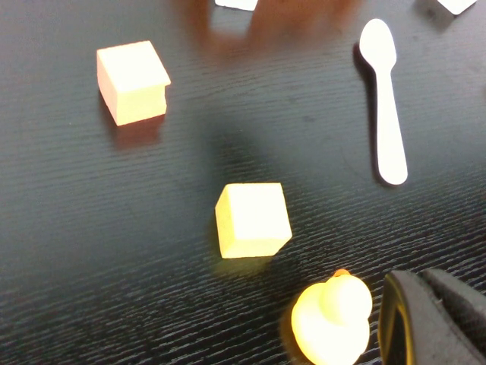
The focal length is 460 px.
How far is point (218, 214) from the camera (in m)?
0.30
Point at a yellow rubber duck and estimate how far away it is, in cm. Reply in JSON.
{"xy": [332, 319], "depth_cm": 26.1}
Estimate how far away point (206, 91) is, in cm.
36.5
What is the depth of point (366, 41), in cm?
44.2
